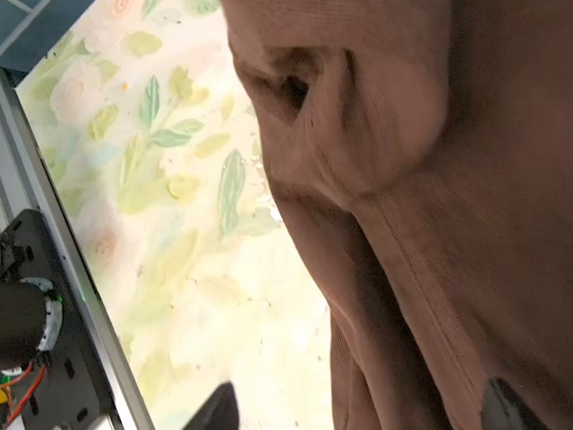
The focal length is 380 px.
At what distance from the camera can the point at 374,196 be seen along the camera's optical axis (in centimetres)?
13.9

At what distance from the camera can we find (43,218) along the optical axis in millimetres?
403

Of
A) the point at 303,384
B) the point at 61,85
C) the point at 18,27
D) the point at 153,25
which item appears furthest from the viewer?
the point at 18,27

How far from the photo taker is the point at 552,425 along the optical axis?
125 mm

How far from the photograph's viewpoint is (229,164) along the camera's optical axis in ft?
1.037

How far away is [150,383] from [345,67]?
280mm

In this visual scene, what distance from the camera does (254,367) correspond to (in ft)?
0.897

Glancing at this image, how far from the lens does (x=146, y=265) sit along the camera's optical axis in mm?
336

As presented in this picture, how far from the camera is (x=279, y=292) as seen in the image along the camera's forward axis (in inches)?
10.82

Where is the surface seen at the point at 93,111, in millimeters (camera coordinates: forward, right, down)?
(408, -184, -97)

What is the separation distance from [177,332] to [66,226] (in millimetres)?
164

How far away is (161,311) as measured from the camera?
320 millimetres

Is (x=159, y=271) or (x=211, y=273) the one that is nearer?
(x=211, y=273)

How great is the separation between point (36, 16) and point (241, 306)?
0.421 metres

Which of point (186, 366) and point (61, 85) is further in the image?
point (61, 85)

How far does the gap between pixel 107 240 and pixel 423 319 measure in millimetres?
301

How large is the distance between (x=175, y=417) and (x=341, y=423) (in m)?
0.130

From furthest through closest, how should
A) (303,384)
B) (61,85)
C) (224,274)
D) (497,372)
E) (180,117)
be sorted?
1. (61,85)
2. (180,117)
3. (224,274)
4. (303,384)
5. (497,372)

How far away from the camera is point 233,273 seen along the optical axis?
29.6 centimetres

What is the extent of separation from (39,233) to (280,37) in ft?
1.171

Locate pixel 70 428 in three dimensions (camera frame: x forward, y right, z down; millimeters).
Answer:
(323, -152, 143)

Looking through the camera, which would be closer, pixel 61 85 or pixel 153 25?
pixel 153 25

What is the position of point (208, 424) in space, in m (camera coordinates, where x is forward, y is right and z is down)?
(0.085, -0.015, 0.039)
